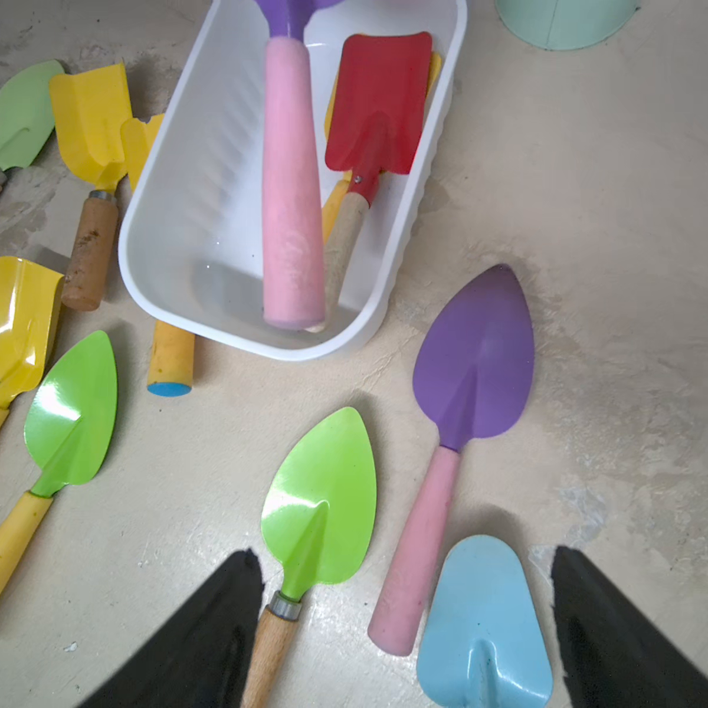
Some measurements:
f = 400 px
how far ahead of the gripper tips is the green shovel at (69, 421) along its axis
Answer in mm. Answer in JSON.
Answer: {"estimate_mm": 172}
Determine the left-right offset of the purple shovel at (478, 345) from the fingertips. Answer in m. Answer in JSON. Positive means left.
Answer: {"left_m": -0.047}
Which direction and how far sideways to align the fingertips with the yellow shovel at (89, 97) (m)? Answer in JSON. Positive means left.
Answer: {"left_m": 0.257}
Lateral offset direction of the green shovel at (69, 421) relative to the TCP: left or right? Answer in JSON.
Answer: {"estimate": "left"}
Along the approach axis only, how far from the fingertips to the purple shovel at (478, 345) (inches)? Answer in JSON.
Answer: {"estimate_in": 6.7}
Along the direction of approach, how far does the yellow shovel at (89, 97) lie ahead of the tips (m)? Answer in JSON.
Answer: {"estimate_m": 0.309}
